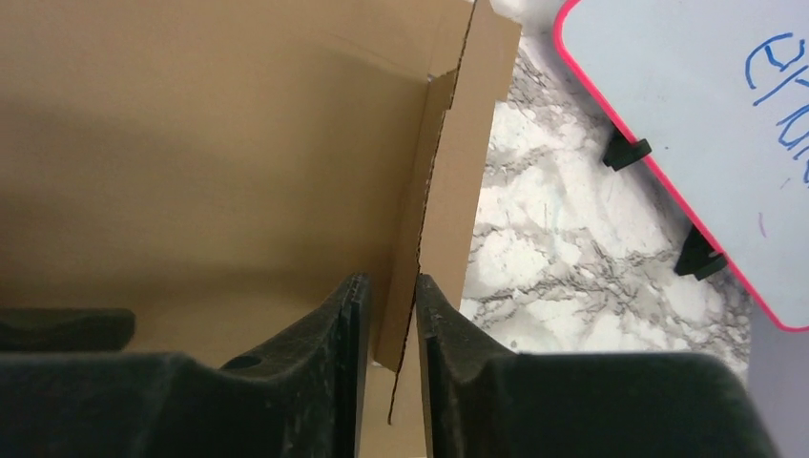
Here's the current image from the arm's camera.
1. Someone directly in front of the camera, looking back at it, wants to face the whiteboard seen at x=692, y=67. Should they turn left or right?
Left.
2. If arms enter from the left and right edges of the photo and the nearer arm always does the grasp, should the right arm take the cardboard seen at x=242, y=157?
No.
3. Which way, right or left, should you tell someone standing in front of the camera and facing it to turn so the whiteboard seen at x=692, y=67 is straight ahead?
Left.
